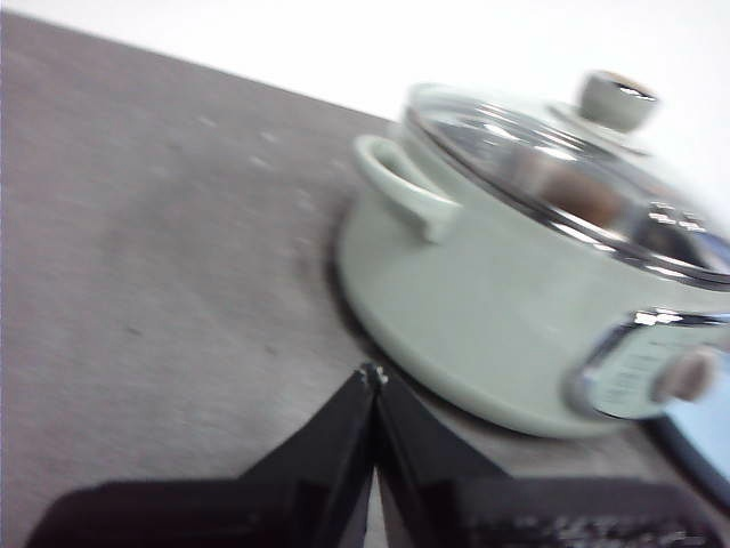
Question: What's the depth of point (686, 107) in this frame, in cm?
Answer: 89.0 cm

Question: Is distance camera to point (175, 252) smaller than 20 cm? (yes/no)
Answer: no

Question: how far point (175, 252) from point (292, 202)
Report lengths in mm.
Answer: 140 mm

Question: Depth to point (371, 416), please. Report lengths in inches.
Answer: 4.4 in

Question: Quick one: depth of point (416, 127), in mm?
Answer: 288 mm

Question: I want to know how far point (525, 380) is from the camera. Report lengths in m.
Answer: 0.275 m

